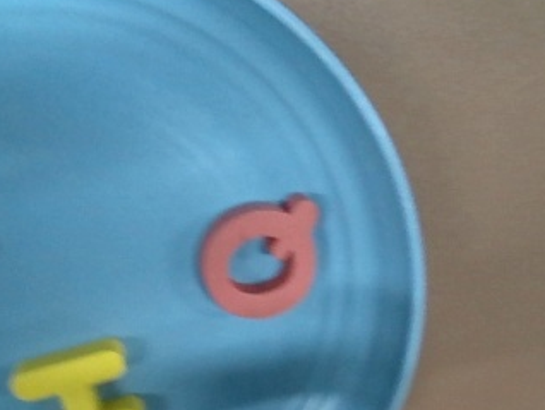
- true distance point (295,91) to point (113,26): 4.7 cm.
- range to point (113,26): 16.4 cm.
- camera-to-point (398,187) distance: 16.9 cm.
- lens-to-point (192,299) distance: 19.0 cm.
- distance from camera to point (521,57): 19.4 cm.
